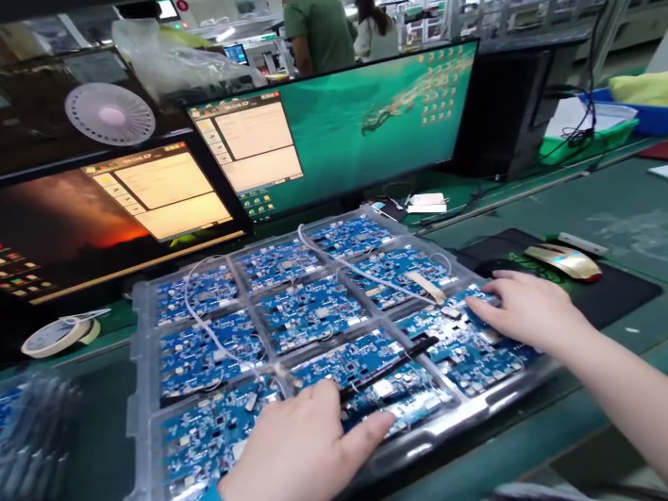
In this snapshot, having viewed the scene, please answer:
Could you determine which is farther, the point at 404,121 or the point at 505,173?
the point at 505,173

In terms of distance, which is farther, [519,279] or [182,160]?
[182,160]

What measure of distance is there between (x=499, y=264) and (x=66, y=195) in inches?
28.27

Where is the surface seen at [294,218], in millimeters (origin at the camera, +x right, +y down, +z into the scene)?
(-97, -104, 709)

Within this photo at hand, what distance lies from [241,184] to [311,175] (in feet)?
0.459

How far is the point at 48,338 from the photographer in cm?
55.4

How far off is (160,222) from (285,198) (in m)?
0.241

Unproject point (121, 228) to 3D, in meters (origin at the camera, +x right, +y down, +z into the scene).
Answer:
(-0.367, -0.051, 0.497)

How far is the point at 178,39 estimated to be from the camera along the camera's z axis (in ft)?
4.114

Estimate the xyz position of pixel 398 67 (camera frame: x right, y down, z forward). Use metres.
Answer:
(0.108, -0.408, 0.490)

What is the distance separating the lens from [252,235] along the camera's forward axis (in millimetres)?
644

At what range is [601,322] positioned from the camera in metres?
0.468

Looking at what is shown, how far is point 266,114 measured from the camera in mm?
456

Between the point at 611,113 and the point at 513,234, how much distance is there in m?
0.602

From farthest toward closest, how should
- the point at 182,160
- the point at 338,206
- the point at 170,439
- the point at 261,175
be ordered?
the point at 338,206 → the point at 261,175 → the point at 182,160 → the point at 170,439

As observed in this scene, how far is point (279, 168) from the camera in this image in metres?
0.542

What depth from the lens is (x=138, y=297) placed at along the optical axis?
0.484 meters

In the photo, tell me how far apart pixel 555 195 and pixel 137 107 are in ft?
2.928

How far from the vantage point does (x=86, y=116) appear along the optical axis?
0.356 metres

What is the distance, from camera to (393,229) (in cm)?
54.9

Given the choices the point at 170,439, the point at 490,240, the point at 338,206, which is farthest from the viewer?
the point at 338,206

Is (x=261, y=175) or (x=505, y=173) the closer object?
(x=261, y=175)

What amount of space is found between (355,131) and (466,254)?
14.98 inches
